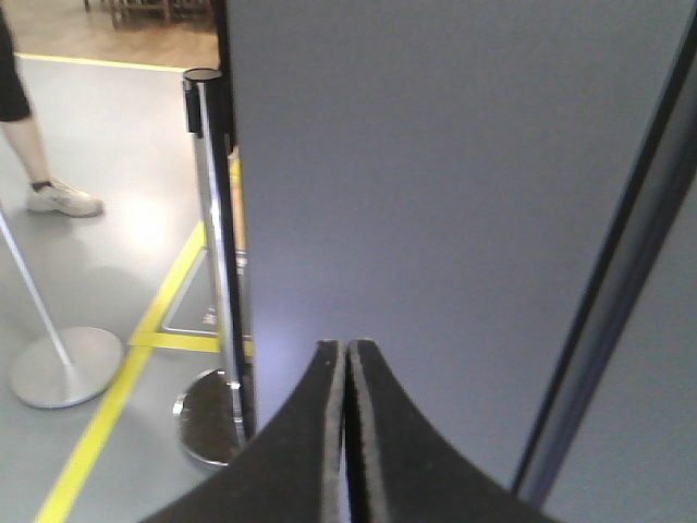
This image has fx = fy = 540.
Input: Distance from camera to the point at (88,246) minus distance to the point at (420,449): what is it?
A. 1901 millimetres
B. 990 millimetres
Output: A
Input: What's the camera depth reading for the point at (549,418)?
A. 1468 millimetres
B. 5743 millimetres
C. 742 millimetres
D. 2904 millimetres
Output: C
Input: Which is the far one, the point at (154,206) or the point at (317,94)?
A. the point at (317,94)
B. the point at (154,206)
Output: B
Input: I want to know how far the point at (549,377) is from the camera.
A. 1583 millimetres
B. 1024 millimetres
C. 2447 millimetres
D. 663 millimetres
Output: D
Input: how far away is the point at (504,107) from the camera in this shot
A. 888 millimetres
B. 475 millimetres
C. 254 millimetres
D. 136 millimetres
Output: B
